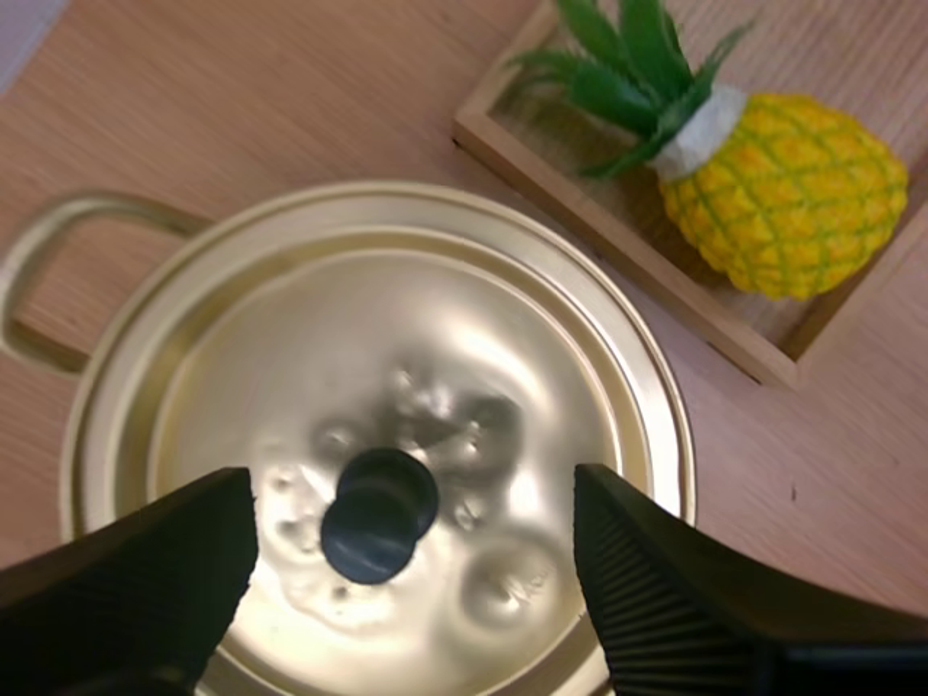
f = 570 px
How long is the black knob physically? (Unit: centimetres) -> 3.3 cm.
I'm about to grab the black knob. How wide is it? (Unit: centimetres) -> 2.2 cm.
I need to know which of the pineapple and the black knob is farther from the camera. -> The pineapple.
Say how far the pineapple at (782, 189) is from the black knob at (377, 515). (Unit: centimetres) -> 14.1 cm.
